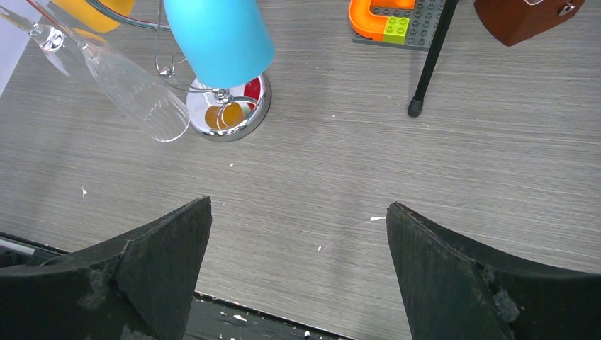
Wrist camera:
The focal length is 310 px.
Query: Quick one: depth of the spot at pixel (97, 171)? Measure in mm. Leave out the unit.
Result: 538
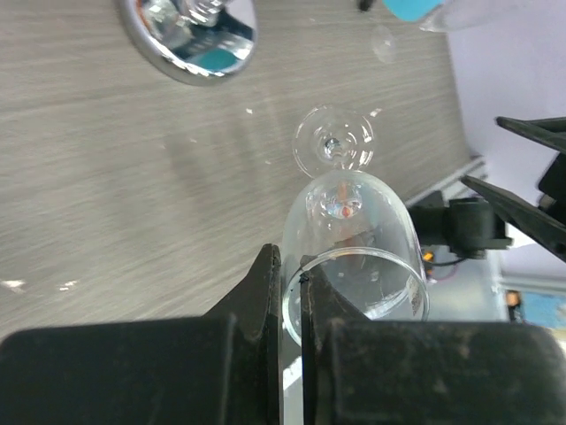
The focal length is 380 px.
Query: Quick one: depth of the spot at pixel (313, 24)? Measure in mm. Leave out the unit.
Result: 507
